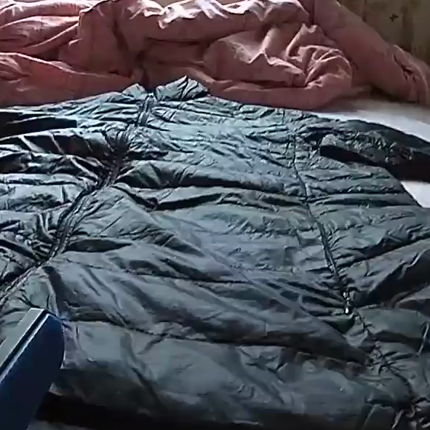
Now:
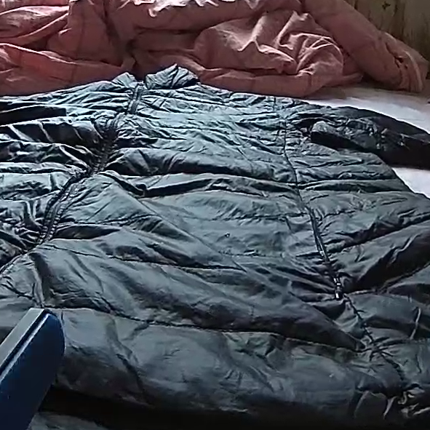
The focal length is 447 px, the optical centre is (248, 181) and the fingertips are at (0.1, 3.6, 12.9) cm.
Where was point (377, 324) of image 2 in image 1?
[386, 339]
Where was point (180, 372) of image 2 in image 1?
[194, 386]
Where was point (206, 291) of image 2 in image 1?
[218, 305]
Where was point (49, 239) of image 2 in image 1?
[62, 251]
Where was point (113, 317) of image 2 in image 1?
[127, 331]
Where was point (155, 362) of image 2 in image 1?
[169, 376]
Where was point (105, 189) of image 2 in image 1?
[117, 202]
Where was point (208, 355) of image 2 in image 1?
[220, 369]
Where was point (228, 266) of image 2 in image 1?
[240, 281]
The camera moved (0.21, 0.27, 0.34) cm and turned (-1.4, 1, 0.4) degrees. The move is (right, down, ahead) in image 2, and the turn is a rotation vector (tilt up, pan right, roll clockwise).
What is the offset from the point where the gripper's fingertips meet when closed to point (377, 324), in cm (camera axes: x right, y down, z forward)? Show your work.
In image 1: (386, 339)
Lens distortion: too large to triangulate
Depth by eye ≈ 19.4 cm
Right of the camera ≈ 6.0 cm
Down from the camera ≈ 6.6 cm
Offset = (right, down, depth) - fingertips = (6.0, 6.6, 19.4) - (0.1, 3.6, 12.9) = (5.9, 3.0, 6.5) cm
Between the fingers? no
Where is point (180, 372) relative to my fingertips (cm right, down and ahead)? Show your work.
In image 1: (194, 386)
Lens distortion: too large to triangulate
Depth by eye ≈ 14.0 cm
Right of the camera ≈ -2.3 cm
Down from the camera ≈ 6.5 cm
Offset = (right, down, depth) - fingertips = (-2.3, 6.5, 14.0) - (0.1, 3.6, 12.9) = (-2.4, 2.9, 1.1) cm
Between the fingers? no
